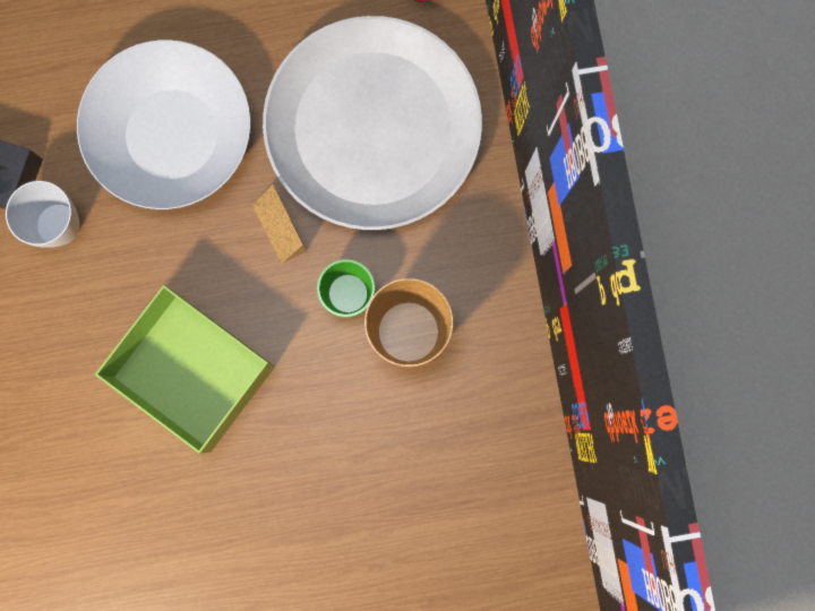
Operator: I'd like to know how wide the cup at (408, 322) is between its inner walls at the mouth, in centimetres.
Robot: 8
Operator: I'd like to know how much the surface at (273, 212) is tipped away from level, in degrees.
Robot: 56
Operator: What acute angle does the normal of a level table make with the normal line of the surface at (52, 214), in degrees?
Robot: 1
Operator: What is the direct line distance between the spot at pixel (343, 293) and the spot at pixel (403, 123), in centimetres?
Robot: 18
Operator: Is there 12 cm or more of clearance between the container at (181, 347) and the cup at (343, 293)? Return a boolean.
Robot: false
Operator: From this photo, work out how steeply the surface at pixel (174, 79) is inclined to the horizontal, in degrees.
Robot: 41
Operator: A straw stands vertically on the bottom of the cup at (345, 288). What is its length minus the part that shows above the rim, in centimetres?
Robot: 5
